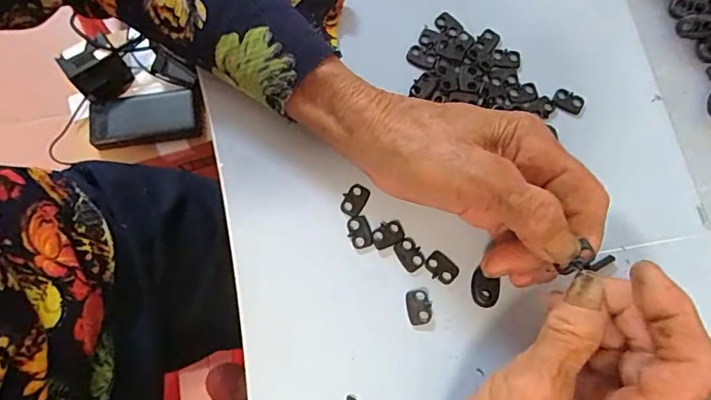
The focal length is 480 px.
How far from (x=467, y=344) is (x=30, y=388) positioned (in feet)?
0.833

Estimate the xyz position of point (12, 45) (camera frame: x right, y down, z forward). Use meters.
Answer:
(-0.497, -0.224, 0.702)

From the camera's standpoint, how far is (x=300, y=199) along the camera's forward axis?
282mm

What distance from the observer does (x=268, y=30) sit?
248 mm

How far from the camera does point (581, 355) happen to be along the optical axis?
19.2 centimetres

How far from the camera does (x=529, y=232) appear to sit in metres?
0.209

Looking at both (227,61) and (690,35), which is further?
(690,35)

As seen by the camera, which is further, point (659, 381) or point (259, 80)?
point (259, 80)

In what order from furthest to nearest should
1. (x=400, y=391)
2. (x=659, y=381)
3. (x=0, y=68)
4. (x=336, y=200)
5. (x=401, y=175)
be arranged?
(x=0, y=68) > (x=336, y=200) > (x=400, y=391) > (x=401, y=175) > (x=659, y=381)

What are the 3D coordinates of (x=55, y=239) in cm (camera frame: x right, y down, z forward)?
(-21.6, 2.9, 34.7)

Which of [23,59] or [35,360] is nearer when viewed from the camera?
[35,360]

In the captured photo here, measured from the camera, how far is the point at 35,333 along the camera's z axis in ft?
0.935

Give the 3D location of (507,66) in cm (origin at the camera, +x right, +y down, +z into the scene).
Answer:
(9.5, -8.4, 30.3)

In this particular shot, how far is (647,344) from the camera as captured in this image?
0.659 feet

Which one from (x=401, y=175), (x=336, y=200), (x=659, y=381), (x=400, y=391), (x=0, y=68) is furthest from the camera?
(x=0, y=68)

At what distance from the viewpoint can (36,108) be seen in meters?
0.726

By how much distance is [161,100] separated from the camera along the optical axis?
2.381ft

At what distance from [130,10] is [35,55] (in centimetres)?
56.4

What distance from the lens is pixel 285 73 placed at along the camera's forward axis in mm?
249

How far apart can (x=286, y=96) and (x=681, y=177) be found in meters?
0.236

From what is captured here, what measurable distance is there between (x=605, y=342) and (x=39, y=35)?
81.0cm

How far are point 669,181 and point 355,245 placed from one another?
189 mm

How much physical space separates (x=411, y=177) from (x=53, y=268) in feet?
0.890
